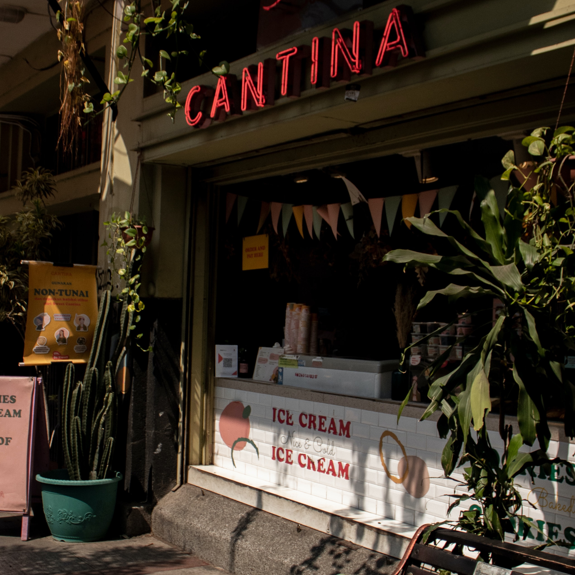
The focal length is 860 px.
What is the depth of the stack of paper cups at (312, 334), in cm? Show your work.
Opposite edges: (314, 312), (311, 355)
Real span ≈ 37.2 cm
Span in the image = √((314 - 311)² + (355 - 312)²) = 43 px
Distance from the camera = focal length · real span / span in the image = 860 · 37.2 / 43 = 744.0 cm
